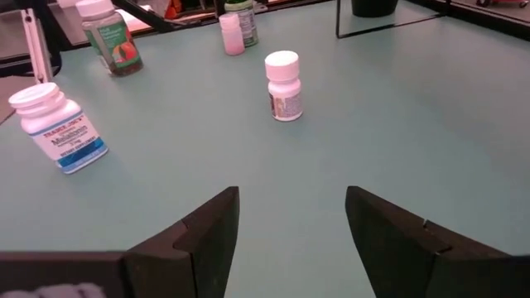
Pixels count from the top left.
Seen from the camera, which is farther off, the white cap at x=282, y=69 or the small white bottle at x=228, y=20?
The small white bottle is further away.

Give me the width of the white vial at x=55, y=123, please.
That'd be about 2.0 inches.

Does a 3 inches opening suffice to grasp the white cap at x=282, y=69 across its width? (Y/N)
Y.

